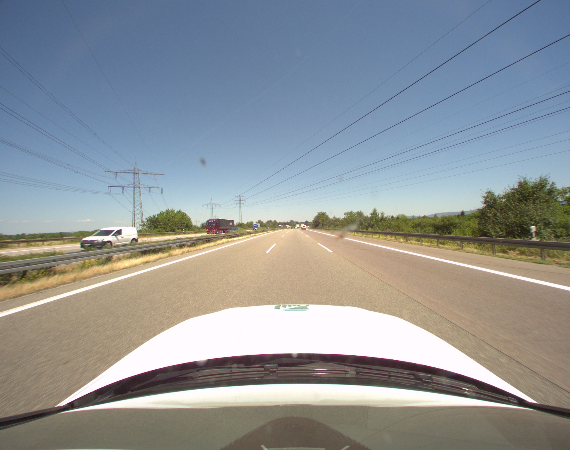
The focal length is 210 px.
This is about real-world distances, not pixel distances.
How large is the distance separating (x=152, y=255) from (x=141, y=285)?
20.5ft

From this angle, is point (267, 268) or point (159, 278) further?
point (267, 268)

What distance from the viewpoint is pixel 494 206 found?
14456 millimetres

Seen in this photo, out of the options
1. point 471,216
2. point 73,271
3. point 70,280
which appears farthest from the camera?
point 471,216

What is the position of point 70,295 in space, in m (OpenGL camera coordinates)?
(-5.09, -1.66, -4.98)

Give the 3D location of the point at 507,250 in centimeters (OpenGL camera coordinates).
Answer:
(1163, -140, -1135)

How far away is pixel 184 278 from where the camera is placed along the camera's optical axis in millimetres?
6569

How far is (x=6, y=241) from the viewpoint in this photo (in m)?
21.4

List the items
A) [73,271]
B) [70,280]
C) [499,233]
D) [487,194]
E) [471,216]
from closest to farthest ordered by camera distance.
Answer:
[70,280], [73,271], [499,233], [487,194], [471,216]

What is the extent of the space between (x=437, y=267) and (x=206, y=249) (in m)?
13.3

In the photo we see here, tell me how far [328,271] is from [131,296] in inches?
210

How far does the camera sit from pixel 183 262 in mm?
9413

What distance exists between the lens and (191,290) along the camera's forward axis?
5.18 meters

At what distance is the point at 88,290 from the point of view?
5.35 m

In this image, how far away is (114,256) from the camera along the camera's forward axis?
9.41m

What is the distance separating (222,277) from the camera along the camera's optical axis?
6.40 metres

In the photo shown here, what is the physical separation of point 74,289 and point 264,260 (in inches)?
235

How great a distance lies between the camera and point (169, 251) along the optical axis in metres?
12.7

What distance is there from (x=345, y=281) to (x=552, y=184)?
16010mm

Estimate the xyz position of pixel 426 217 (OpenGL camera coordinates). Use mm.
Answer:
(16209, 691, -25223)

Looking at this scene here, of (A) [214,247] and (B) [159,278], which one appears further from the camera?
(A) [214,247]

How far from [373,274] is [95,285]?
26.0 ft
